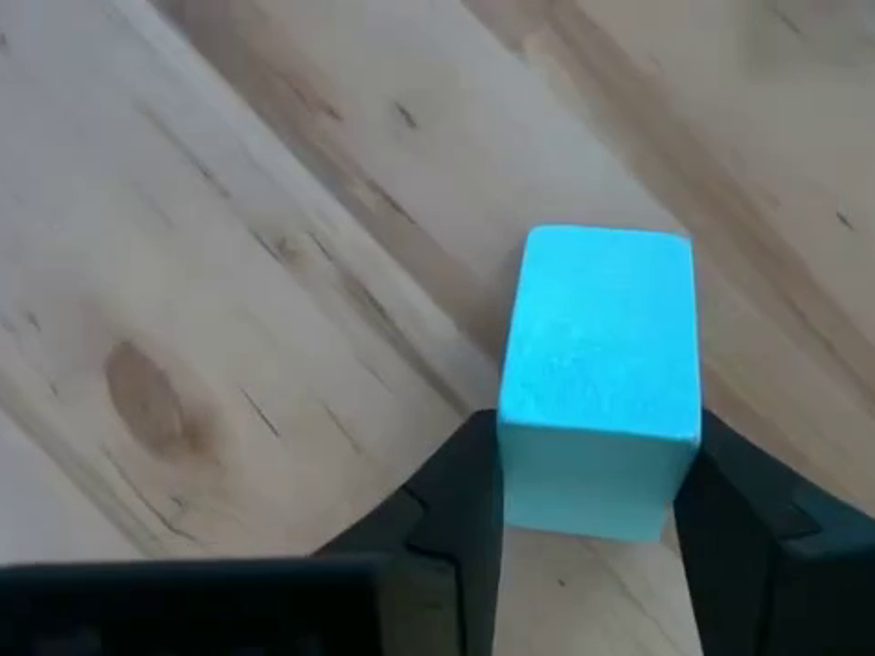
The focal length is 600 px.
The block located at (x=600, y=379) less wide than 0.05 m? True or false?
true

